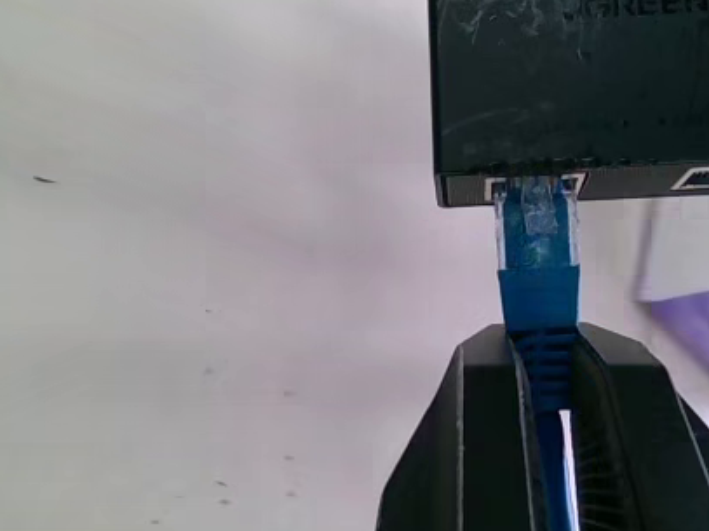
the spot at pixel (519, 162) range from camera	3.4 inches
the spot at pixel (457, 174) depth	3.5 inches
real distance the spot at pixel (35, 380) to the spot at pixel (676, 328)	8.5 inches
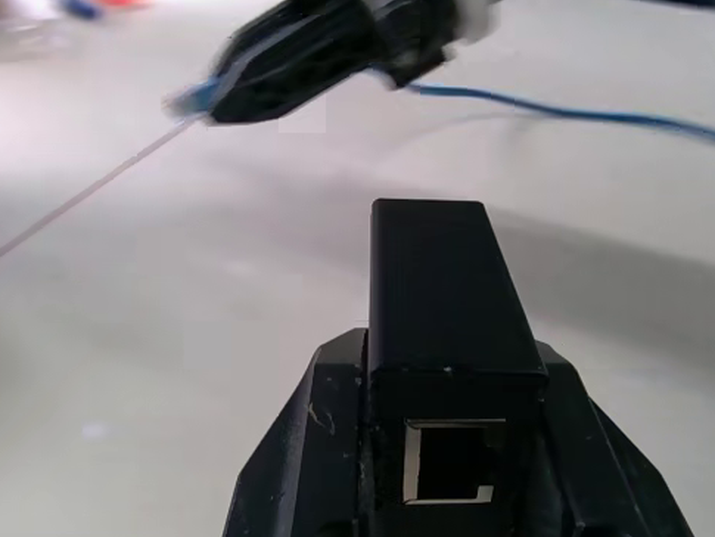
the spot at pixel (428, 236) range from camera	3.5 inches
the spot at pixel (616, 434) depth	2.6 inches
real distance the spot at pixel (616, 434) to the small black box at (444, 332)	0.9 inches
